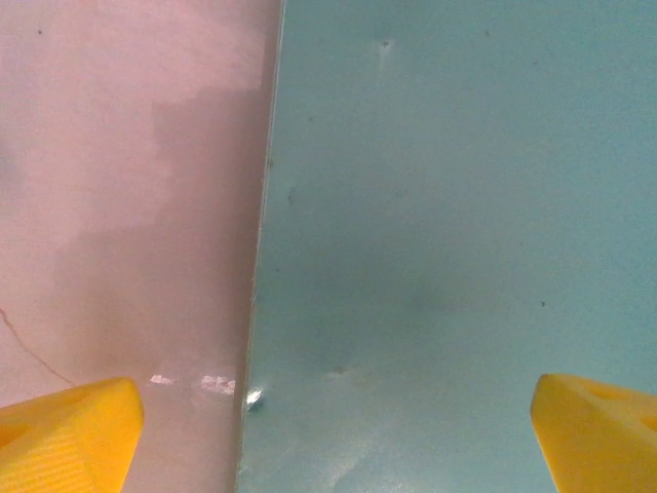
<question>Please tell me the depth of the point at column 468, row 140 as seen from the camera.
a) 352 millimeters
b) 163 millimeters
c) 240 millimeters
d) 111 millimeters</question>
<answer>d)</answer>
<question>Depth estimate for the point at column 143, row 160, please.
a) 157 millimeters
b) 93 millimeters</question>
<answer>b)</answer>
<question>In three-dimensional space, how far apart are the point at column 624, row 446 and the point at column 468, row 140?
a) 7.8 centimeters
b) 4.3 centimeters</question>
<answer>a)</answer>
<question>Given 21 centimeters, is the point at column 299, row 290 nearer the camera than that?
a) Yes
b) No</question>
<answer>a)</answer>
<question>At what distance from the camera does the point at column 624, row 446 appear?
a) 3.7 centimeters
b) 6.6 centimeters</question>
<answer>b)</answer>
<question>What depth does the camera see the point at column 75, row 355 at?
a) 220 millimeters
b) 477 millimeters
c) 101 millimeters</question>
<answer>c)</answer>
